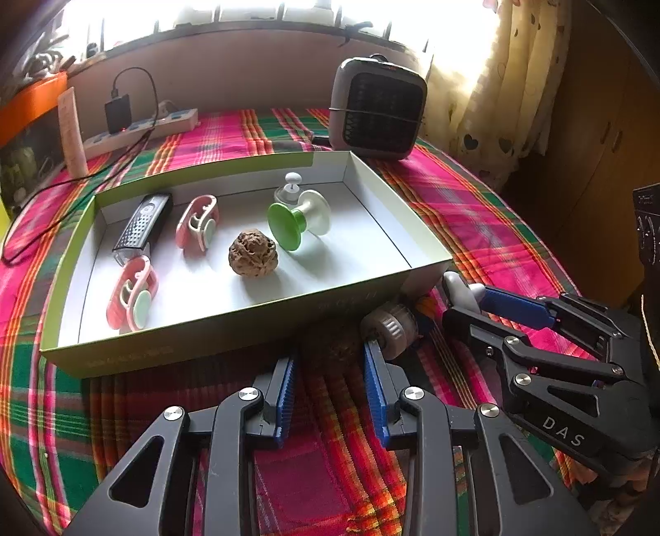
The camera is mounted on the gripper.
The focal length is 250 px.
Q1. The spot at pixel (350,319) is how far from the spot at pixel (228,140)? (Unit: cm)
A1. The distance is about 30.5 cm.

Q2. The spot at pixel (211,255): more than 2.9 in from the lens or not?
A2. yes

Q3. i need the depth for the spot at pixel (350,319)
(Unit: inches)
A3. It's 5.1 in away.

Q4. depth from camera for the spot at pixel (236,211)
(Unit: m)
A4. I'd estimate 0.188 m.

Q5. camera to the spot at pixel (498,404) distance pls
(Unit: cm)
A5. Roughly 11.9 cm.

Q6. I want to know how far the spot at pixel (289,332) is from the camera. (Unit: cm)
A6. I'd estimate 12.7 cm.

